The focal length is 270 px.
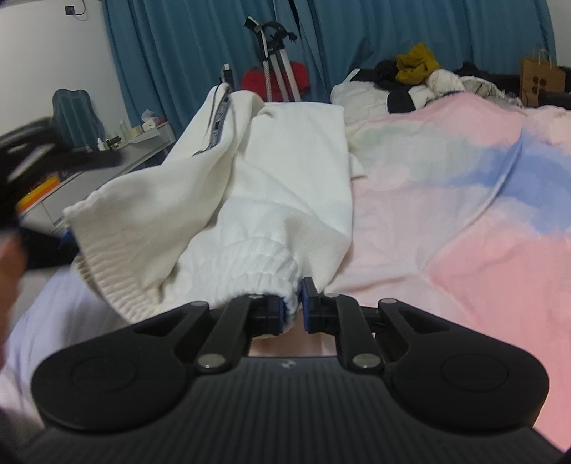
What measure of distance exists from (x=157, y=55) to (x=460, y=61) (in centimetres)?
191.7

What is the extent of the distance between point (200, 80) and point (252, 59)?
372 millimetres

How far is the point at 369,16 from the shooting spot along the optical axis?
1077 millimetres

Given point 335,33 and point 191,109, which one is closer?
point 335,33

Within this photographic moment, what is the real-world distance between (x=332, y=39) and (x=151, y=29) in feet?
4.064

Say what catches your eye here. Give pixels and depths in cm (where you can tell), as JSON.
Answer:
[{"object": "white desk", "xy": [106, 168]}, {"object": "brown paper bag", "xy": [541, 80]}, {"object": "metal stand", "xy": [276, 71], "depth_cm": 115.8}, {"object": "mustard-yellow garment", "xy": [416, 66], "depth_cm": 92.0}, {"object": "pastel bedspread", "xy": [464, 221]}]

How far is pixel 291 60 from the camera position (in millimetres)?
1302

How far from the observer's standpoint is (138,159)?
1416 millimetres

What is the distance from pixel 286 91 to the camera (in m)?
1.223

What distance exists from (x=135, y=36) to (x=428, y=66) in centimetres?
193.6

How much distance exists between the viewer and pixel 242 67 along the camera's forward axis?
1367mm

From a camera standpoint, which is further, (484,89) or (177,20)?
(177,20)

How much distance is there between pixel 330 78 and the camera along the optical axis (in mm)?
1326

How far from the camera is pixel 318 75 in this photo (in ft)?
4.381

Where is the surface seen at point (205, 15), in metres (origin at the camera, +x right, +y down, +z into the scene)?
(-0.541, -1.338, 1.205)

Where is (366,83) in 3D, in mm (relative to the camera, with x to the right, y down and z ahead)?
(371, -721, 1152)

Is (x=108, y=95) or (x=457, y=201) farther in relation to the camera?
(x=108, y=95)

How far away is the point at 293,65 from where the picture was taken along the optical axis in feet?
4.264
